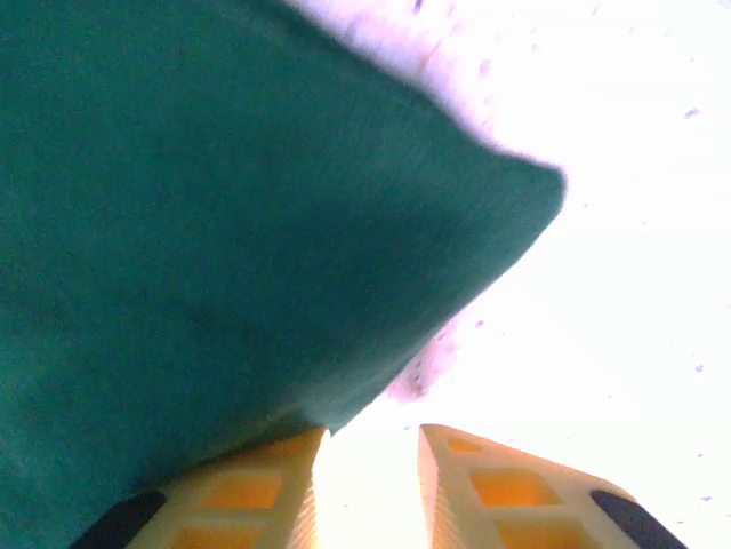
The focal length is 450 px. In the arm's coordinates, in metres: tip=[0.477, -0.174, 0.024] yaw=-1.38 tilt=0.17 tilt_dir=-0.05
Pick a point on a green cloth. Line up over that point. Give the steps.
Green cloth: pixel (244, 220)
Spot straight below the gripper: (372, 420)
Gap right in the image ≈ -0.024 m
Gap up in the image ≈ 0.046 m
Image right, in the arm's axes = (cos(yaw), sin(yaw)) = (cos(-1.38), sin(-1.38)) = (0.190, -0.982)
Image up, in the arm's axes = (-sin(yaw), cos(yaw)) = (0.982, 0.190)
Move = gap right × image right + gap up × image up = -0.024 × (0.190, -0.982) + 0.046 × (0.982, 0.190) = (0.041, 0.032) m
New position = tip + move = (0.477, -0.174) + (0.041, 0.032) = (0.518, -0.142) m
Distance to move = √(0.041² + 0.032²) = 0.052 m
Lined up to begin with (within 0.02 m)? 0.052 ≥ 0.02, so no
